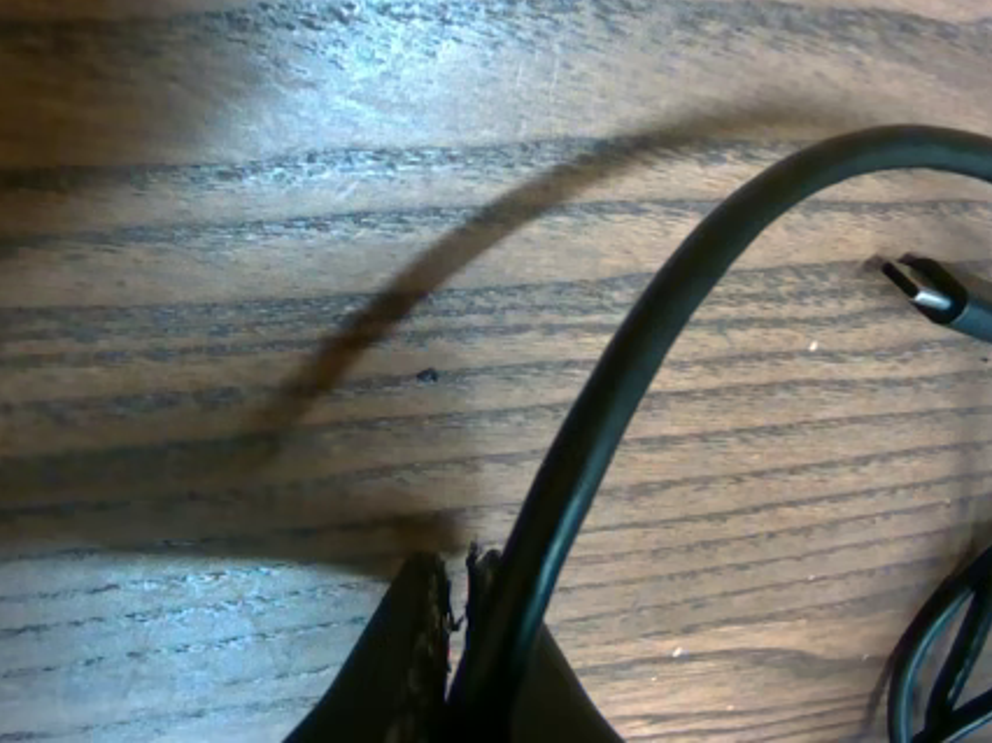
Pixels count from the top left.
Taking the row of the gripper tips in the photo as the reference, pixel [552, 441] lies above it.
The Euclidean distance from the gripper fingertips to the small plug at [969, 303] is 3.5 in.
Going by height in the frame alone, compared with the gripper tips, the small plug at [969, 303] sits higher.
